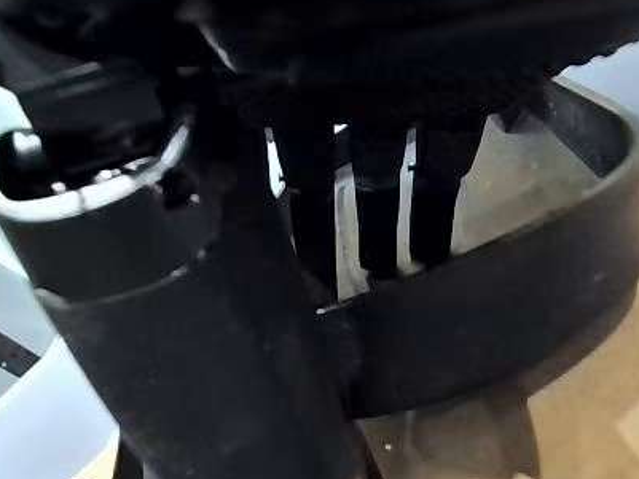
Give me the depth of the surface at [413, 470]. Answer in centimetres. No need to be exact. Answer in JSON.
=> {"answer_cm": 11}
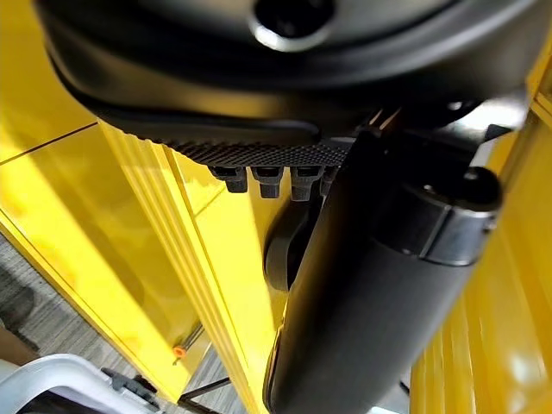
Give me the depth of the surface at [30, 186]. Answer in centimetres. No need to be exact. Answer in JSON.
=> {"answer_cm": 46}
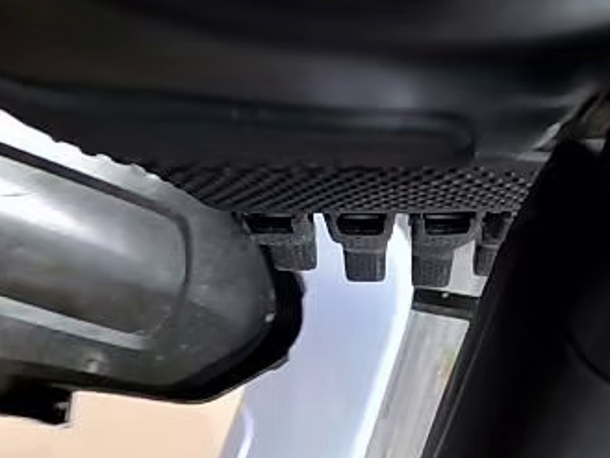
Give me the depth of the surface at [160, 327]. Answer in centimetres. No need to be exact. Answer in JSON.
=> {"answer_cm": 34}
